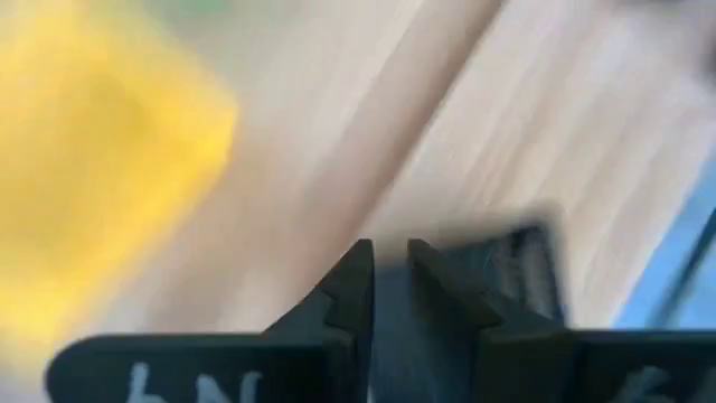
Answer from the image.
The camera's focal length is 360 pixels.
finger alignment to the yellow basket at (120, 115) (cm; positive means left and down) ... (16.8, -2.5)
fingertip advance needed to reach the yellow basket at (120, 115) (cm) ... 14.6
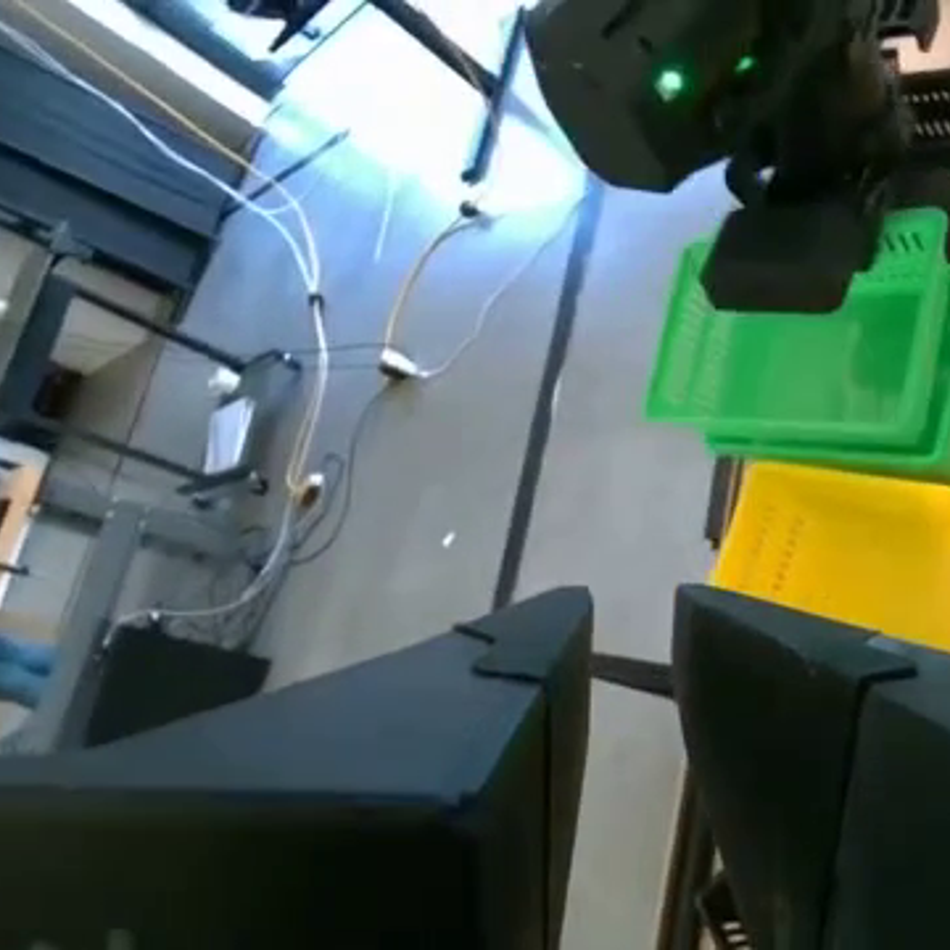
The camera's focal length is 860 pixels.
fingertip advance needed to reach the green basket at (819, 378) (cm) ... 41.2
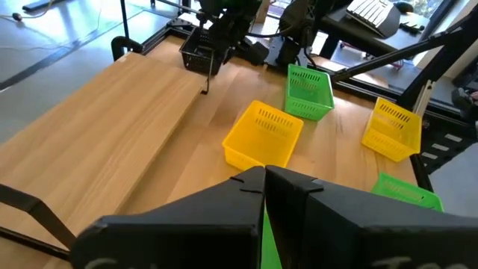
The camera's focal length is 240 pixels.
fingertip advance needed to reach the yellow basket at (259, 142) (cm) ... 38.7
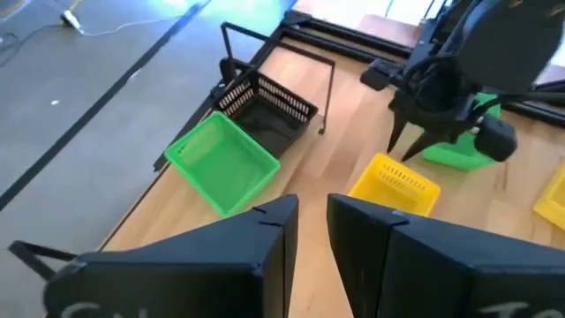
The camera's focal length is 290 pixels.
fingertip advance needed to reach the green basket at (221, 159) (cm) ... 38.7
